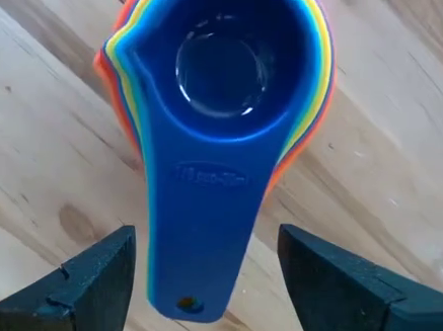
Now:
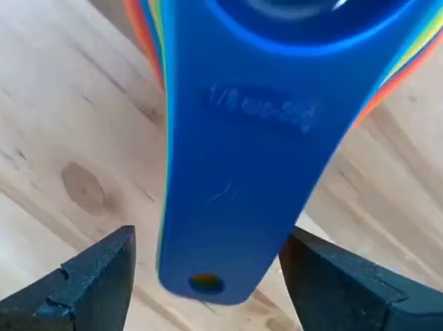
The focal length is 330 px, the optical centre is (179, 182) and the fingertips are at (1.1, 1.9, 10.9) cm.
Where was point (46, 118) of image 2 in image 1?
[47, 170]
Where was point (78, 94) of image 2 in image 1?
[73, 150]
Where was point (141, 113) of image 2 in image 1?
[124, 163]
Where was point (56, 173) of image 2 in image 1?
[54, 214]
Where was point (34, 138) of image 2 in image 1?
[37, 185]
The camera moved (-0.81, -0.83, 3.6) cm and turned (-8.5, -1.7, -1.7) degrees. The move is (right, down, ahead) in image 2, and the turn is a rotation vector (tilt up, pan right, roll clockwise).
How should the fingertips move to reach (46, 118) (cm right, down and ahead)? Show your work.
Same point in image 1: (47, 170)
Lens distortion: small
Without the rotation = (47, 170) rotated by (8.5, 1.7, 1.7) degrees = (57, 117)
Disparity in x = 57 - 46 = 11 px
Pixels from centre = 57 - 179 = -122 px
Depth = (focal length · move right - pixels from centre · move ahead) / disparity = (330 · (-0.81) - (-122) · 3.6) / 11 = (-267.3 - (-439.2)) / 11 = 171.9 / 11 = 15.6 cm
Right of the camera = (x - centre x) · depth / focal length = (46 - 179) · 15.6 / 330 = -6.3 cm
Down from the camera = (y - centre y) · depth / focal length = (118 - 182) · 15.6 / 330 = -3.0 cm
From the fingertips = (right, down, depth) - fingertips = (-6.3, -3.0, 15.6) - (1.1, 1.9, 10.9) = (-7.4, -4.9, 4.7) cm
Between the fingers? no
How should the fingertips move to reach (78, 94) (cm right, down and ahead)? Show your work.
Same point in image 1: (73, 150)
Lens distortion: small
Without the rotation = (73, 150) rotated by (8.5, 1.7, 1.7) degrees = (83, 97)
Disparity in x = 83 - 78 = 5 px, too small to triangulate
Depth ≈ 14.5 cm
Right of the camera = (x - centre x) · depth / focal length = (78 - 179) · 14.5 / 330 = -4.4 cm
Down from the camera = (y - centre y) · depth / focal length = (94 - 182) · 14.5 / 330 = -3.9 cm
From the fingertips = (right, down, depth) - fingertips = (-4.4, -3.9, 14.5) - (1.1, 1.9, 10.9) = (-5.5, -5.8, 3.6) cm
Between the fingers? no
